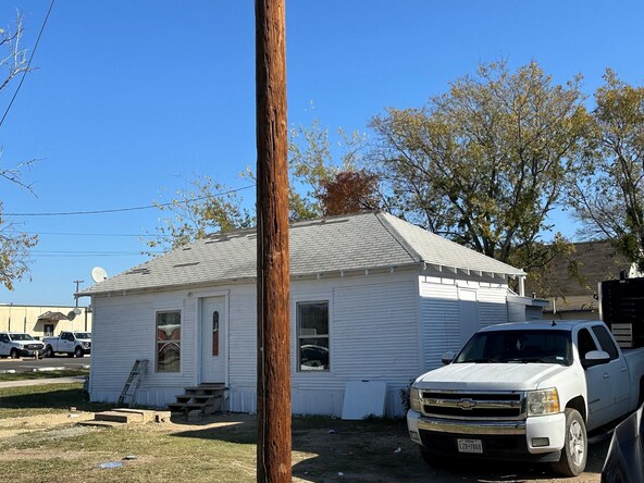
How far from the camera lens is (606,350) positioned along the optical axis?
32.8 feet

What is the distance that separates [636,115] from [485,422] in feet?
85.2

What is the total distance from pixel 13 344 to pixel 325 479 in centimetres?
4736

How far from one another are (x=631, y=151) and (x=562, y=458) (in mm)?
25834

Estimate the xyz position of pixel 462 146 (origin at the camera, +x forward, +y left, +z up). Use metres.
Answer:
(30.65, -6.39, 4.32)

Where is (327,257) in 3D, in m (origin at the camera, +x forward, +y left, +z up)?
(16.15, -0.14, -0.38)

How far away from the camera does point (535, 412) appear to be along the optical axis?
25.3 ft

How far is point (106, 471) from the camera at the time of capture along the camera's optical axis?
8.92 m

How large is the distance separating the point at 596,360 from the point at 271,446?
18.3 feet

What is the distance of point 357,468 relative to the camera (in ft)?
30.3

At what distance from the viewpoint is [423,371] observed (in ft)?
46.2

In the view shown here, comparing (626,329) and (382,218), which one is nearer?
(626,329)

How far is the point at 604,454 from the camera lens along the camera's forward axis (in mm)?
9462

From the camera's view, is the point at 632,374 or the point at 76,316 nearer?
the point at 632,374

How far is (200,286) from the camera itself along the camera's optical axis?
56.9 feet

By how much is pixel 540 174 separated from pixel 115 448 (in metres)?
23.8

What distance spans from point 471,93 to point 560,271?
13.6 meters

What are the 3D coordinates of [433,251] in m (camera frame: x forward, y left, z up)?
(15.66, -2.59, -0.24)

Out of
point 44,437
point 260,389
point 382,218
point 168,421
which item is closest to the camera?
point 260,389

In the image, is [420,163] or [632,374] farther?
[420,163]

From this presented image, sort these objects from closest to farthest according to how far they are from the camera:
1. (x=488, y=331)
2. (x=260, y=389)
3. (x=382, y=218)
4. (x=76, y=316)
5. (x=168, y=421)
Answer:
(x=260, y=389) → (x=488, y=331) → (x=168, y=421) → (x=382, y=218) → (x=76, y=316)

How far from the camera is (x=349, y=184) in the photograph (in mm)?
35067

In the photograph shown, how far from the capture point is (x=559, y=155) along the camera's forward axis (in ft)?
97.0
